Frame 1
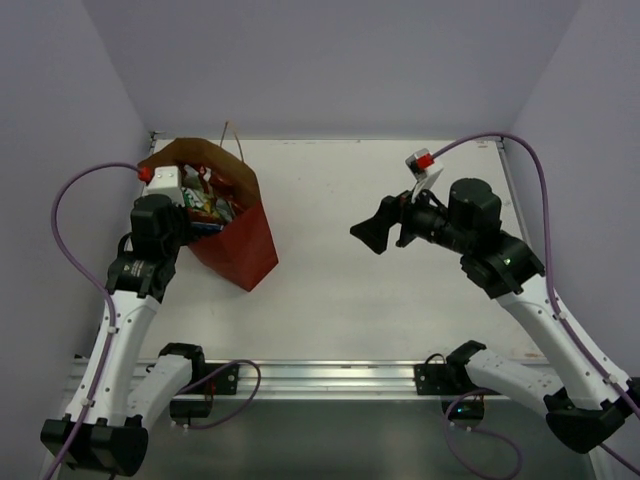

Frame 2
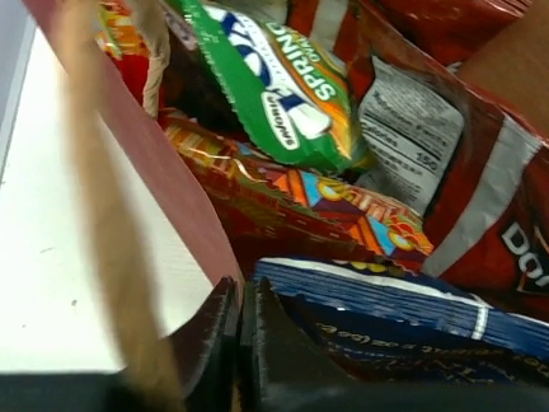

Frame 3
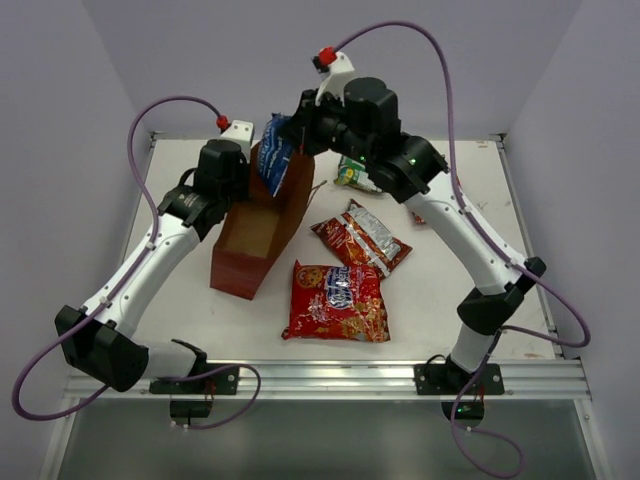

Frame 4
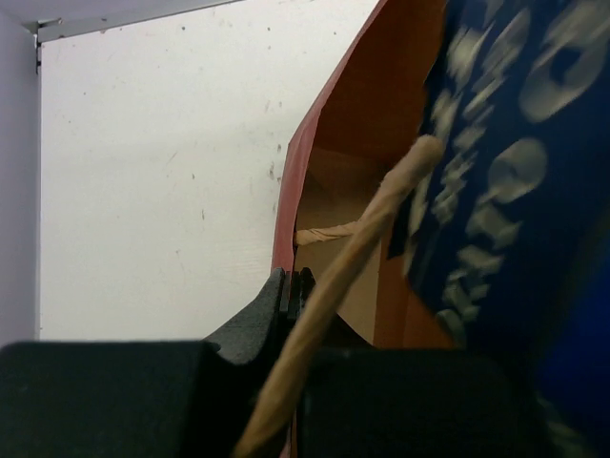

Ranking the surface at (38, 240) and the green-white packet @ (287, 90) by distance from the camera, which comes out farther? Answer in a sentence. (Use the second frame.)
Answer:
My answer is the surface at (38, 240).
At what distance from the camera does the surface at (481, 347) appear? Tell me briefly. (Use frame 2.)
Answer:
About 6.0 in from the camera.
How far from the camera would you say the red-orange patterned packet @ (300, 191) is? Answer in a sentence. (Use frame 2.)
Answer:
The depth is 7.1 in.
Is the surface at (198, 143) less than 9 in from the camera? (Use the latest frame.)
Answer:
No.
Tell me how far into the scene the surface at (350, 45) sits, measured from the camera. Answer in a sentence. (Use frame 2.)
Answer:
The camera is 9.2 in from the surface at (350, 45).
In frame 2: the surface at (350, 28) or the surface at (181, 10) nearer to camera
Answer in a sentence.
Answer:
The surface at (181, 10) is closer to the camera.
